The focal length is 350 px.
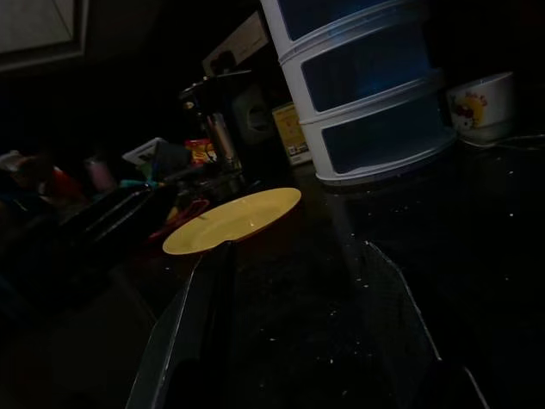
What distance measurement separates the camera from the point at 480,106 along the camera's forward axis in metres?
0.467

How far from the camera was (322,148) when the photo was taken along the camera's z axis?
531mm

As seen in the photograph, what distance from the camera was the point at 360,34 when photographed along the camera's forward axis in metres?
0.436

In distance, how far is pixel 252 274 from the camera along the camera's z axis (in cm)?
35.1

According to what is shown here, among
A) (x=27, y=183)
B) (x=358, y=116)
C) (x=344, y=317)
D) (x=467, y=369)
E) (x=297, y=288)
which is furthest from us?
(x=27, y=183)

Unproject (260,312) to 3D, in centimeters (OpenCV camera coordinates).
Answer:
(-1.0, 8.6, 27.7)

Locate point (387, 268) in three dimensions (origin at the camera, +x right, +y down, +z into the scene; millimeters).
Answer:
(30, 17, 91)

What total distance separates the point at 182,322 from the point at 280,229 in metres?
0.374

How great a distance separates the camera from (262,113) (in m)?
0.801

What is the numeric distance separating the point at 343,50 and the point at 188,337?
0.498 m

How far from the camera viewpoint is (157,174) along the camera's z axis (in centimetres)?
110.4

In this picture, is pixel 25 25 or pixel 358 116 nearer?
pixel 358 116

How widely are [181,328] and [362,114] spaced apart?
44.5 centimetres

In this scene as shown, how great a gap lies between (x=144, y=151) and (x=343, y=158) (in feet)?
3.138

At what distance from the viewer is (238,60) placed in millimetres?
997

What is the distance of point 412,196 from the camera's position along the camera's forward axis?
40.2cm

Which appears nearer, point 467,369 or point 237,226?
point 467,369

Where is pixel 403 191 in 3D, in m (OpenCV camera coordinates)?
(0.161, -0.016, 0.426)

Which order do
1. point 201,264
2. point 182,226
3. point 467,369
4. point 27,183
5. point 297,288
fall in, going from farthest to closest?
point 27,183 → point 182,226 → point 297,288 → point 201,264 → point 467,369

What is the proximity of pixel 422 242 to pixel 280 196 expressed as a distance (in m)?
0.293

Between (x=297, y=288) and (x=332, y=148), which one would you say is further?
(x=332, y=148)

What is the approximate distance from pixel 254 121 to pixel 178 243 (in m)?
0.382

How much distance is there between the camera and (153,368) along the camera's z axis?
0.214ft
